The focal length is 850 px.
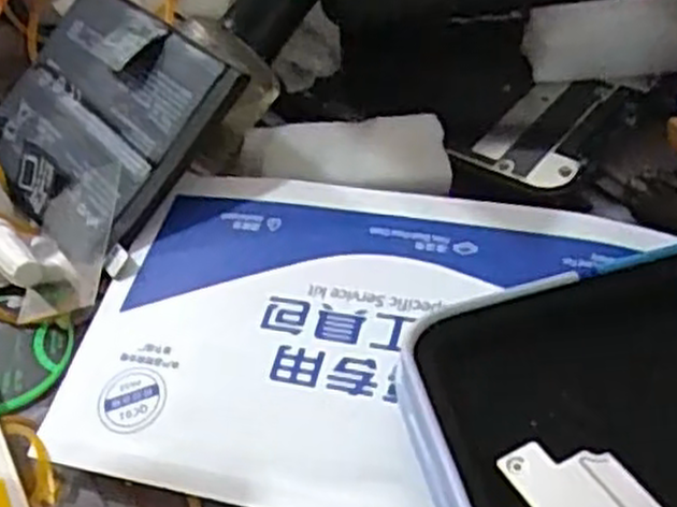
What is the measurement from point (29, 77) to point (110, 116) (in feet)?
0.163

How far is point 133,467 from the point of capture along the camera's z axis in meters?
0.170

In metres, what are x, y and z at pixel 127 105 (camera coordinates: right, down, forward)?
(-0.055, -0.038, 0.223)

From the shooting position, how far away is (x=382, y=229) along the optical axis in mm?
197

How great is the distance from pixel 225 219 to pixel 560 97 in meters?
0.103

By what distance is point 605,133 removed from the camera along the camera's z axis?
0.764 ft

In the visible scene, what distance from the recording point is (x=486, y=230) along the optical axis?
0.193m

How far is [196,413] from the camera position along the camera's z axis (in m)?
0.177

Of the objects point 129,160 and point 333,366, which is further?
point 129,160

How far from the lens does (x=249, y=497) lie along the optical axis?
0.535 feet

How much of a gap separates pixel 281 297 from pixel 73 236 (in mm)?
63

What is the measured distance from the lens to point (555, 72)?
24.5 cm

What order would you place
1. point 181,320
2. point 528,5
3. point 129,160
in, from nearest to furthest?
point 181,320 < point 129,160 < point 528,5

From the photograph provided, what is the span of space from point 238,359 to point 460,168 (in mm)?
75

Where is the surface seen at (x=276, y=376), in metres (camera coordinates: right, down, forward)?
(-0.013, 0.026, 0.177)

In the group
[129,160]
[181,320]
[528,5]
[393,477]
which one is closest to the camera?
[393,477]

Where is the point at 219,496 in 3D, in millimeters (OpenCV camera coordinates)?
(-23, 48, 164)

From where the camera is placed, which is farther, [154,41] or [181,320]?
[154,41]

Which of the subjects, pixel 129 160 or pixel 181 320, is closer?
pixel 181 320

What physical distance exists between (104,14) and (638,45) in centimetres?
15.0

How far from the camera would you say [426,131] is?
8.65 inches

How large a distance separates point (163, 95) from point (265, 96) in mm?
35

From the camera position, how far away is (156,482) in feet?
0.551
